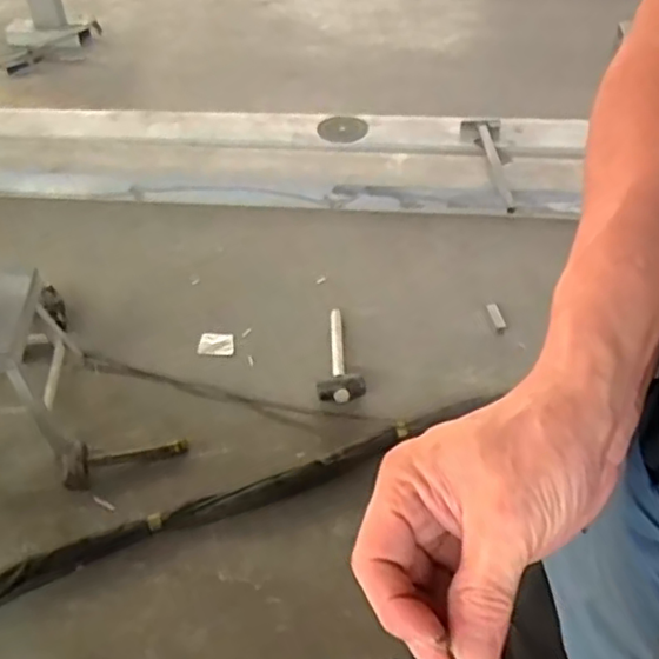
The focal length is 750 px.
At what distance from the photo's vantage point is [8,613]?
4.411 feet

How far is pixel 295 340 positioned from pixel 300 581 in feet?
2.055

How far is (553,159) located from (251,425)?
2.759ft

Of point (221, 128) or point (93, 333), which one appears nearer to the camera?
point (221, 128)

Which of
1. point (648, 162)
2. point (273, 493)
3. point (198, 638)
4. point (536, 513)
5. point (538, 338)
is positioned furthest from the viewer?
point (538, 338)

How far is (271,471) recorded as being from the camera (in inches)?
61.04

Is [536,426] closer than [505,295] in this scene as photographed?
Yes

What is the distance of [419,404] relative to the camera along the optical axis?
1670mm

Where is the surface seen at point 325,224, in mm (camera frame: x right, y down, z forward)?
(-11, -278, 1960)

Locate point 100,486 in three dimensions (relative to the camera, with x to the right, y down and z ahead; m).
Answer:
(-0.474, 0.325, 1.546)

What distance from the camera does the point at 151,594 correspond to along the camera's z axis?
1375 millimetres

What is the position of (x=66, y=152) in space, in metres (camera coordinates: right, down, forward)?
(-0.562, -0.378, 1.578)

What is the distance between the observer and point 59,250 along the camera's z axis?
1.811 m

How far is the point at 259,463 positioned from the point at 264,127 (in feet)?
2.319

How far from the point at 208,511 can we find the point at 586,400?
1.288 meters

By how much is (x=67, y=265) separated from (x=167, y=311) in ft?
0.871

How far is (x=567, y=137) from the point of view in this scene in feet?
5.027

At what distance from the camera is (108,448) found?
158.6 centimetres

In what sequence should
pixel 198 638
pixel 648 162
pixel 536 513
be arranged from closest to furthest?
pixel 536 513 < pixel 648 162 < pixel 198 638

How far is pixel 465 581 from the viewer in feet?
0.947

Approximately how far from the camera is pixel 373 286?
190.8 centimetres

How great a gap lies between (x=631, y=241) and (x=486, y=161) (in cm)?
118.6
